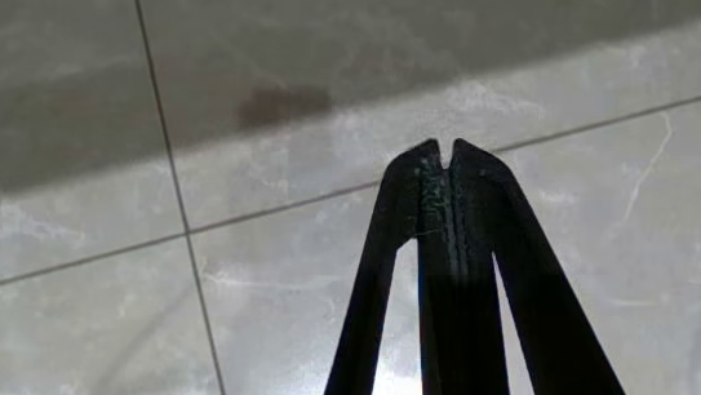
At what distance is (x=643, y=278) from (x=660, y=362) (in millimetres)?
72

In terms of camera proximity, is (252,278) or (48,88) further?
(48,88)

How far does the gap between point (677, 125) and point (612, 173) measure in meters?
0.08

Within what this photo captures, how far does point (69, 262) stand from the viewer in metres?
0.73

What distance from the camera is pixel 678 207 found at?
741 mm

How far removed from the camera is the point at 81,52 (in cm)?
80.0

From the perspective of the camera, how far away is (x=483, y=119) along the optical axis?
77.2 cm

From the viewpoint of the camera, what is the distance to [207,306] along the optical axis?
71.8cm

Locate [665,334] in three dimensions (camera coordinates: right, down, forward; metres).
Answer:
(0.265, 0.116, 0.703)

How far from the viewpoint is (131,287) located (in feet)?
2.38

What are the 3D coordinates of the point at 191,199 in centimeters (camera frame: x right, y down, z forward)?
(-14.0, 0.2, 75.0)

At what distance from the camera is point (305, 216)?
29.29 inches

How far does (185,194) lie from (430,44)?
0.27 metres

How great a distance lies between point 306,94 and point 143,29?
0.557 feet

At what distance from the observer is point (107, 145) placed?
2.523ft

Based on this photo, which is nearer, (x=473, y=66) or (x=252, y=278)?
(x=252, y=278)

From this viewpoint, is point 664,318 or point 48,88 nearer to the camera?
point 664,318

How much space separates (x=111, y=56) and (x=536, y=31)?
400 mm

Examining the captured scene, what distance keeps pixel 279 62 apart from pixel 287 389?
0.987 ft

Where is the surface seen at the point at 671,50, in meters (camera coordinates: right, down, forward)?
(0.303, -0.138, 0.792)

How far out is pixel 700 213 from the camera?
0.74m
